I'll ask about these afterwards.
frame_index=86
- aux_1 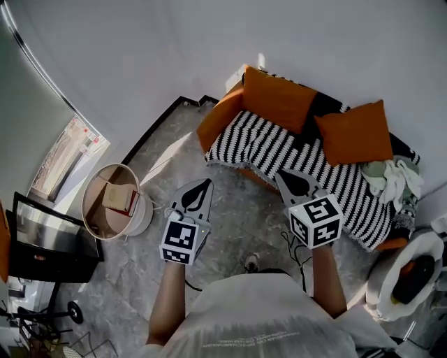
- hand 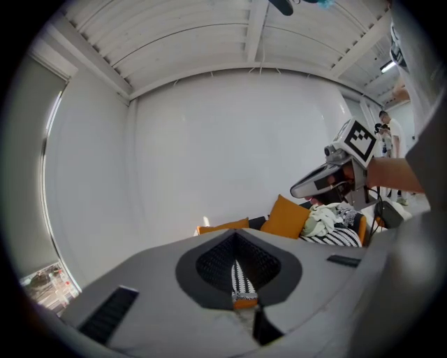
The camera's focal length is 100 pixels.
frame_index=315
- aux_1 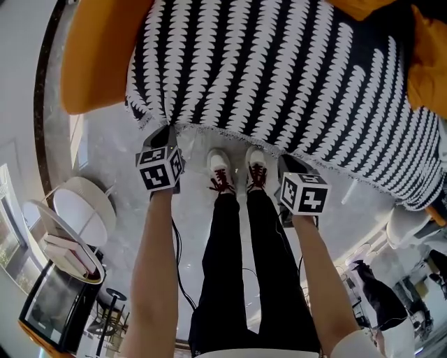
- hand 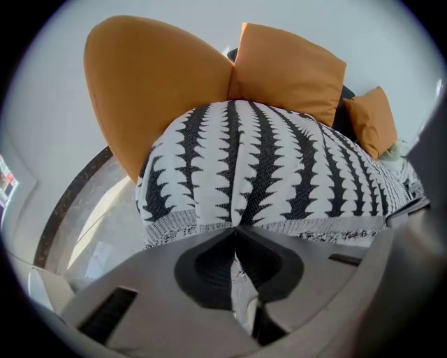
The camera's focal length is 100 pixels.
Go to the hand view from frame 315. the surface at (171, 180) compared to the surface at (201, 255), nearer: surface at (201, 255)
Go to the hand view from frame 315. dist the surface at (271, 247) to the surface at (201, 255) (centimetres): 5.0
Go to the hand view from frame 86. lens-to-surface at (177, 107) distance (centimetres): 111.5
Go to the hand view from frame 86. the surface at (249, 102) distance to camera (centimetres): 112.0
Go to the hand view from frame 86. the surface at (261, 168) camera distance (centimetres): 109.1
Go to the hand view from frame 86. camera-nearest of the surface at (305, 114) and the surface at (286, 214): surface at (286, 214)
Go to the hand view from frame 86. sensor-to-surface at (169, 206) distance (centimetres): 107.5
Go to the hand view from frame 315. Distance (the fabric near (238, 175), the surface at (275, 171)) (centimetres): 4.8
